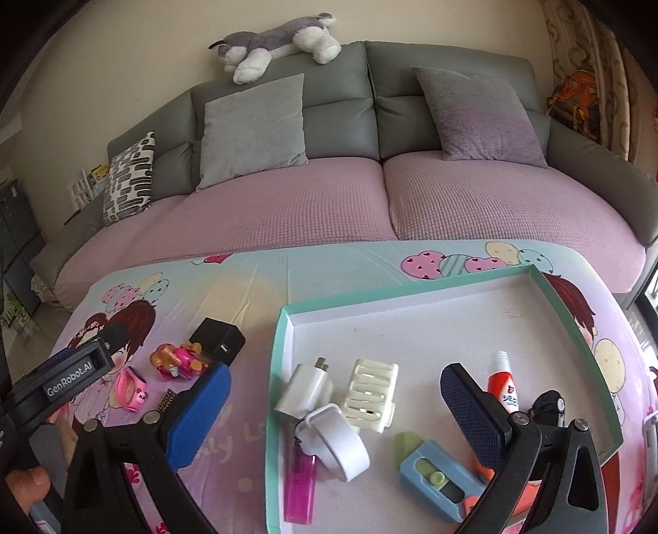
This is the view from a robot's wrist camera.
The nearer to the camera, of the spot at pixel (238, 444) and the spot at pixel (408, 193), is the spot at pixel (238, 444).
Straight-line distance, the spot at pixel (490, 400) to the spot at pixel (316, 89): 101.8 cm.
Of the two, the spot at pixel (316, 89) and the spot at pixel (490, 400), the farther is the spot at pixel (316, 89).
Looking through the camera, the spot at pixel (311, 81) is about 69.5 cm away.
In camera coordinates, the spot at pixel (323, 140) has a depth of 75.9 cm.
